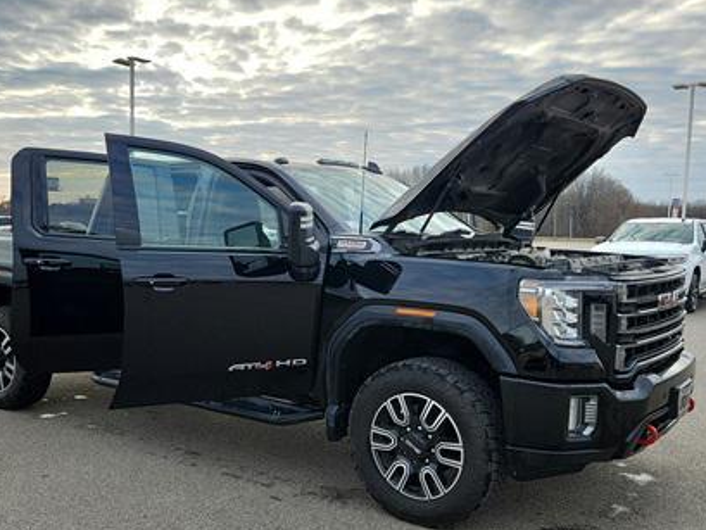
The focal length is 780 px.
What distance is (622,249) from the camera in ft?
44.8

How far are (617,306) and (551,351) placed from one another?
1.26 ft

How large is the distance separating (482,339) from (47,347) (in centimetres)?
298

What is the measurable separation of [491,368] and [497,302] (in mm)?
387

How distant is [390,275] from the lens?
4.10m

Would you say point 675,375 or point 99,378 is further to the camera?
point 99,378

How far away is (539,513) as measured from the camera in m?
4.18

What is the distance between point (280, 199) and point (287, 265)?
402 mm

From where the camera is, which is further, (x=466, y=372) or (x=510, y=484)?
(x=510, y=484)

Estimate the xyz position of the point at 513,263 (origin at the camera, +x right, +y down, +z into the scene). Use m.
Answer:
(0.79, -0.01, 3.89)

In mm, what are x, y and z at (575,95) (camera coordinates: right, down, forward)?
(1286, -977, 4604)

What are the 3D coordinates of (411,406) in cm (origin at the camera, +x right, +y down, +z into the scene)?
(30, 72, 397)

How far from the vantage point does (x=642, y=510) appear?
4.28 meters

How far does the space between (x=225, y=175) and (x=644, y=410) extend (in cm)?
255

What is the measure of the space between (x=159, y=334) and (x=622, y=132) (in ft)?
11.2

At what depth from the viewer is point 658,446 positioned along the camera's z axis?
5498 millimetres

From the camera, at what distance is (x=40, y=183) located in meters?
5.40

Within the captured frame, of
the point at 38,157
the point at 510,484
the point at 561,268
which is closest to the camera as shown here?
the point at 561,268

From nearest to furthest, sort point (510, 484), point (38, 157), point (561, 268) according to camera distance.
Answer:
point (561, 268) → point (510, 484) → point (38, 157)

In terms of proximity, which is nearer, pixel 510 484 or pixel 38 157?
pixel 510 484

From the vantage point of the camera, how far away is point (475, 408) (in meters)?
3.75

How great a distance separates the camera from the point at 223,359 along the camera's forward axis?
4263mm

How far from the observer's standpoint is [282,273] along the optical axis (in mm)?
4309
